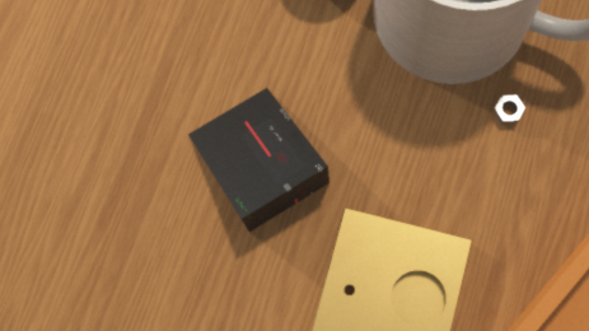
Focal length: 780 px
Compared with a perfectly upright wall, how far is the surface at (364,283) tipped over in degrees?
90°
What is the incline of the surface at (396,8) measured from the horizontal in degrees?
90°
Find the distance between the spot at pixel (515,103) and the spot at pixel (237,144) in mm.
141 mm
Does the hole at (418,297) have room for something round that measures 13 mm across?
Yes
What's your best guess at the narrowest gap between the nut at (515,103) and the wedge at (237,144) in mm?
91 mm
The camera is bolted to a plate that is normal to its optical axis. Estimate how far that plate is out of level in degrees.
18°
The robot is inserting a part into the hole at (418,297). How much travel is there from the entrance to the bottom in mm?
4 mm
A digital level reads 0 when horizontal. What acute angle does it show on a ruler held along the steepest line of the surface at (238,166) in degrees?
25°
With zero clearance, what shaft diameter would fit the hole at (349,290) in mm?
5 mm
